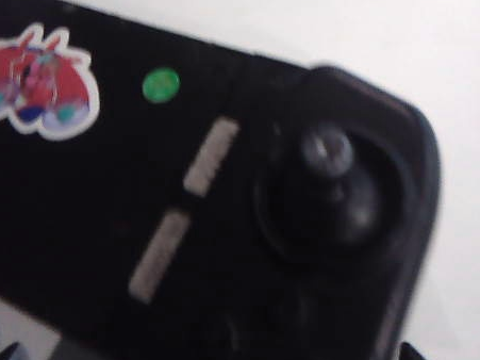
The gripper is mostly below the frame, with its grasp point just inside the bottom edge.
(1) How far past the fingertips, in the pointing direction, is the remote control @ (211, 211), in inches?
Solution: approx. 0.8 inches
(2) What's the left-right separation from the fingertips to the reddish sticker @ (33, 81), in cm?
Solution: 5.3 centimeters to the left
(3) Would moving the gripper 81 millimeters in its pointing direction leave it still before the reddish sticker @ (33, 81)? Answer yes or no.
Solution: no
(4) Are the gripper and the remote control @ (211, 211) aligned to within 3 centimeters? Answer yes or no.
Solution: yes
